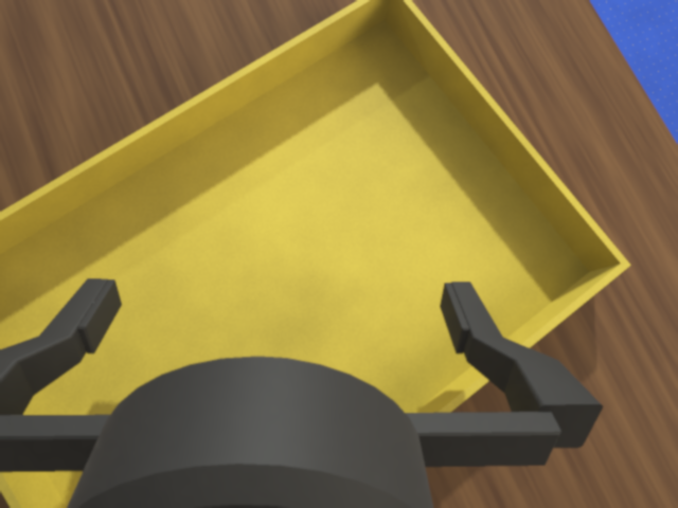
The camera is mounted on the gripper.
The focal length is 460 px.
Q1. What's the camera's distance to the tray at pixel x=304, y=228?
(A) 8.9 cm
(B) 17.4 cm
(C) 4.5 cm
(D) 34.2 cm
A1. B

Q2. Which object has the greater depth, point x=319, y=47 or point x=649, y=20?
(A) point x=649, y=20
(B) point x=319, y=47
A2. A

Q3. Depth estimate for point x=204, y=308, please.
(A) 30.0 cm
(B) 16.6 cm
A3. B

